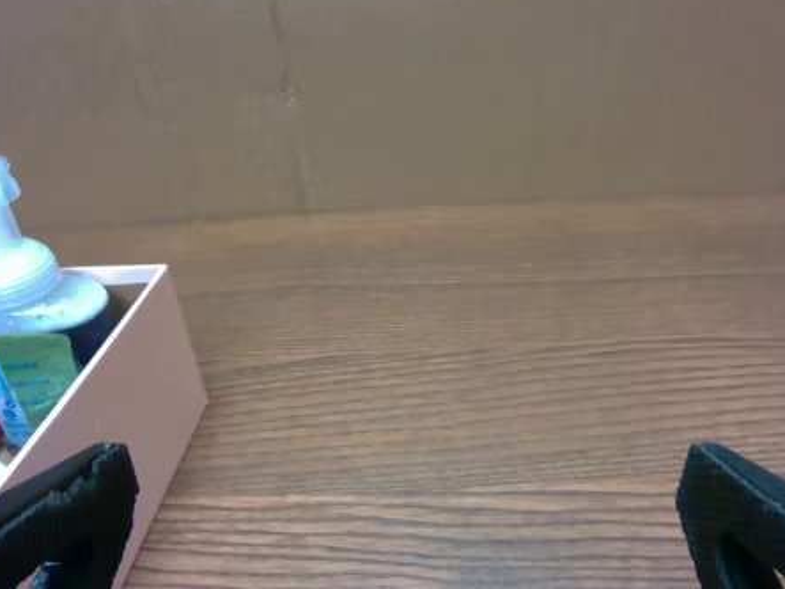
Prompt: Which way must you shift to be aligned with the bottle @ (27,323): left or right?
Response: left

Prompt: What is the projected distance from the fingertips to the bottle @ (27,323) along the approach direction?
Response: 17.7 cm

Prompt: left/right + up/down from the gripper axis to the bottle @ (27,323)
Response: 18.8 cm to the left, then 7.4 cm down

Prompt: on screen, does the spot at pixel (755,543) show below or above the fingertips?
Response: below

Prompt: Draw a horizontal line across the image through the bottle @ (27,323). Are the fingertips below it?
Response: yes

